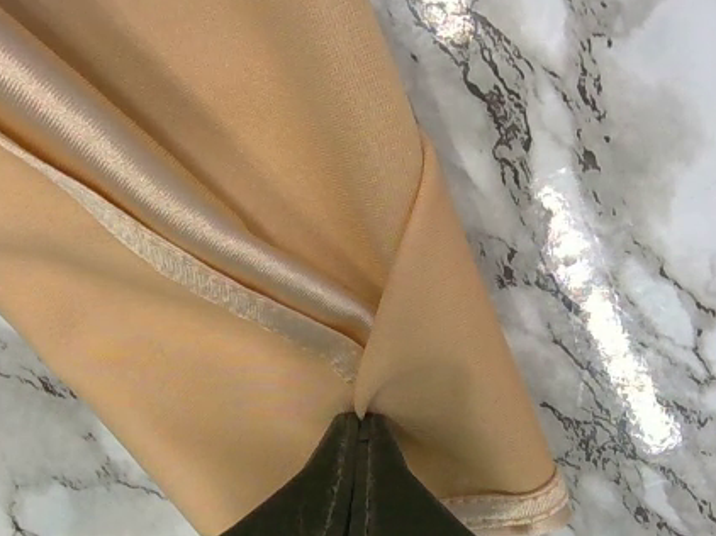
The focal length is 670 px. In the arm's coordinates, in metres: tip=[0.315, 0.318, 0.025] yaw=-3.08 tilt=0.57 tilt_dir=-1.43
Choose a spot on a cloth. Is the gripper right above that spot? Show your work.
Cloth: pixel (156, 139)
Where the gripper would land: (366, 414)
Gap right in the picture ≈ -0.039 m
Gap up in the picture ≈ 0.063 m
Picture right, in the arm's axes = (cos(yaw), sin(yaw)) = (cos(-3.08), sin(-3.08)) = (-0.998, -0.062)
Picture up, in the arm's axes = (-sin(yaw), cos(yaw)) = (0.062, -0.998)
Move = gap right × picture right + gap up × picture up = -0.039 × (-0.998, -0.062) + 0.063 × (0.062, -0.998) = (0.043, -0.060) m
New position = tip + move = (0.315, 0.318) + (0.043, -0.060) = (0.358, 0.258) m
Length of the move = √(0.043² + (-0.060)²) = 0.074 m
Lined up (within 0.02 m)? 0.074 ≥ 0.02, so no
